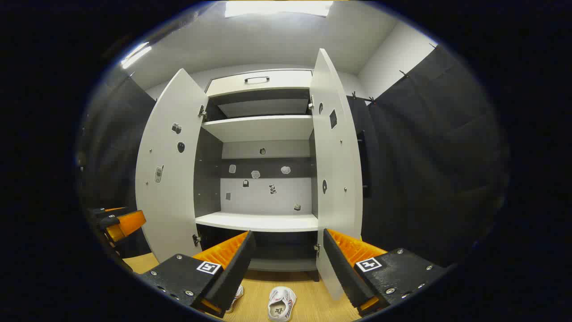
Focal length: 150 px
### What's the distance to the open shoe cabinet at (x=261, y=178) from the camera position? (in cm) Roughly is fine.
Estimated at 73 cm.

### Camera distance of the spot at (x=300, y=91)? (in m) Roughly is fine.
The depth is 0.56 m.

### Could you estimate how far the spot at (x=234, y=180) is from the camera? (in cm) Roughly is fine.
I'd say 73 cm.

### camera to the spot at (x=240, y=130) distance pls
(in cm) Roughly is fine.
The camera is 62 cm from the spot at (x=240, y=130).

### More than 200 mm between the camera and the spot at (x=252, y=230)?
Yes

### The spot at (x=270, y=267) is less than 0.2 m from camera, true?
No

